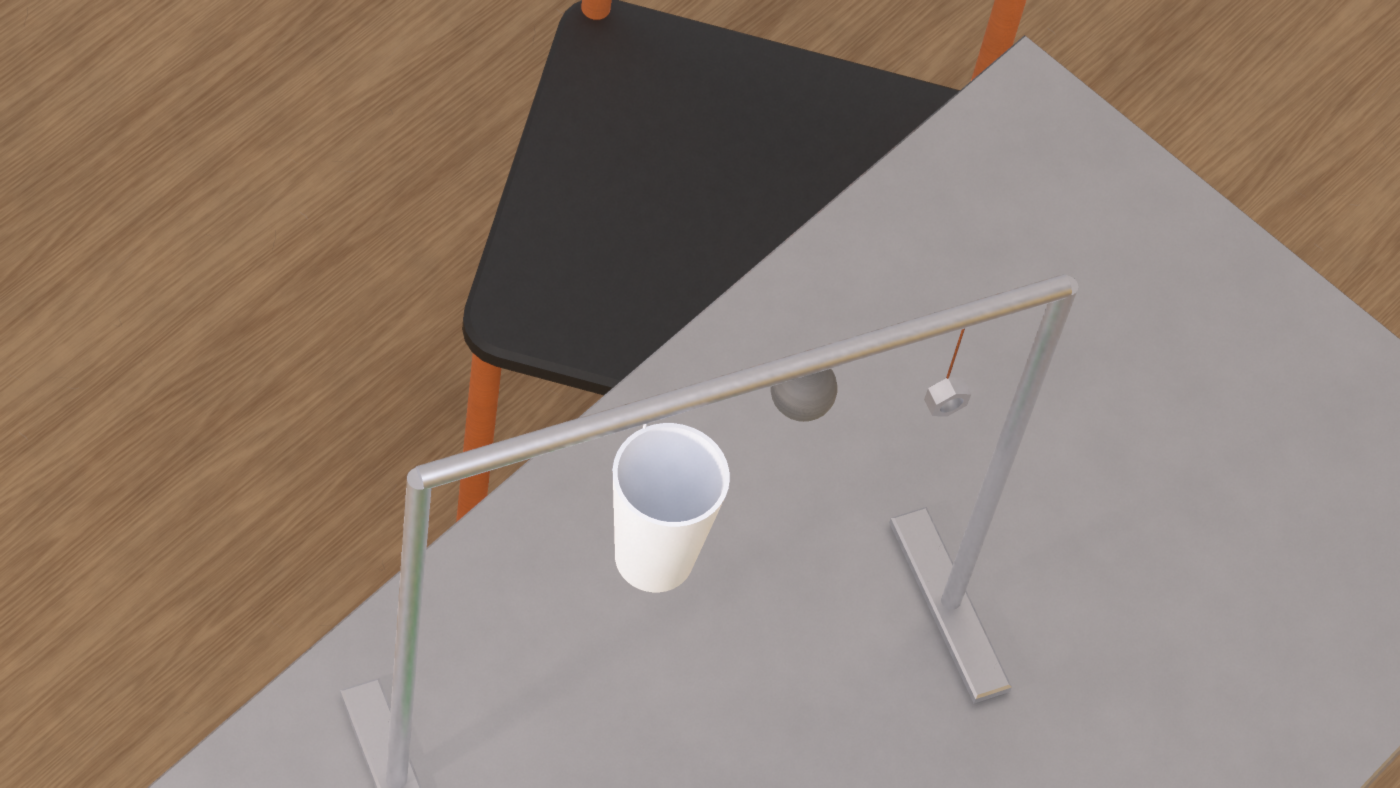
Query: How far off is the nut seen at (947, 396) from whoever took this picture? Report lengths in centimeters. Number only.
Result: 237
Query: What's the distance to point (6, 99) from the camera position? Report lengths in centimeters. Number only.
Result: 391
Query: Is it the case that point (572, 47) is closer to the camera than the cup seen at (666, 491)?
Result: Nope.
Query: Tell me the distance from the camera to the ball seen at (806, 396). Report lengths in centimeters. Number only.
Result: 229
